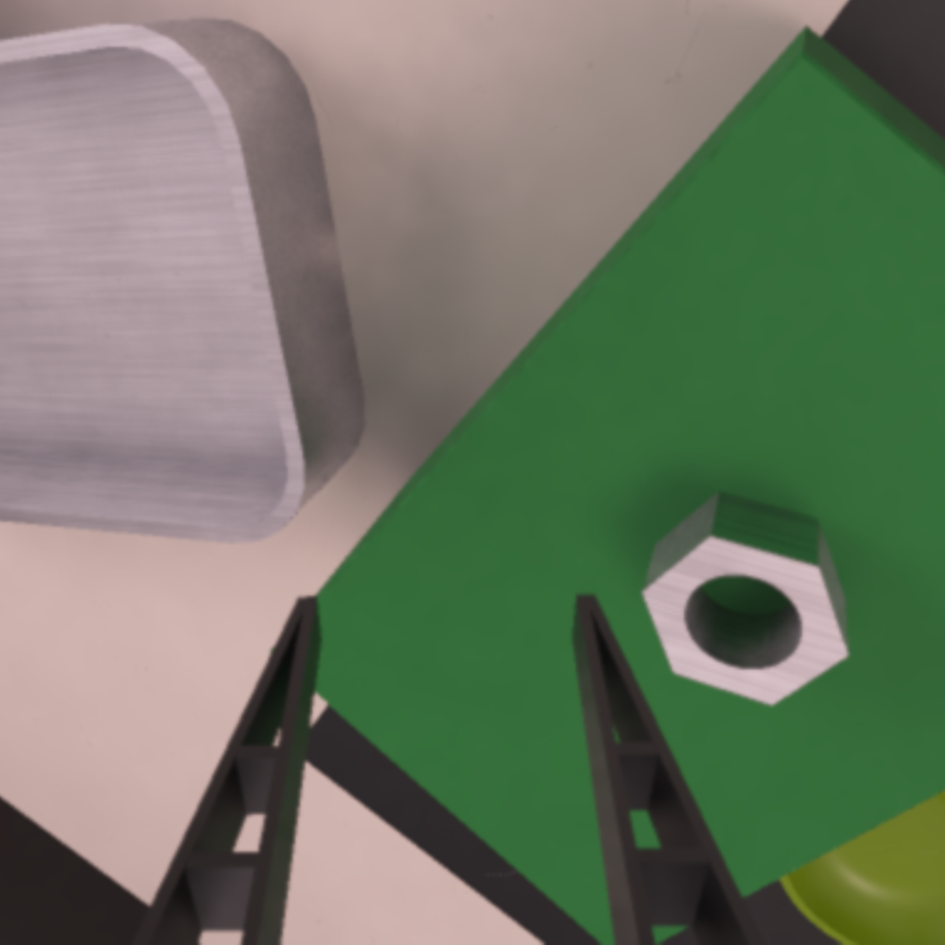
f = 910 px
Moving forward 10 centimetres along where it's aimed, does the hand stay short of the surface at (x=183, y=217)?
Yep

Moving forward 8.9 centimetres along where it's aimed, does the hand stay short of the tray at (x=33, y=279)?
Yep

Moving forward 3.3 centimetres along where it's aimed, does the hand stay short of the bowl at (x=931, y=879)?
Yep

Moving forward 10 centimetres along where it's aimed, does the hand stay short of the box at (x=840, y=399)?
Nope

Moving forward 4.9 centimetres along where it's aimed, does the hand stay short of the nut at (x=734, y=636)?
Nope

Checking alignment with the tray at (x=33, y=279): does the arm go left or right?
Left

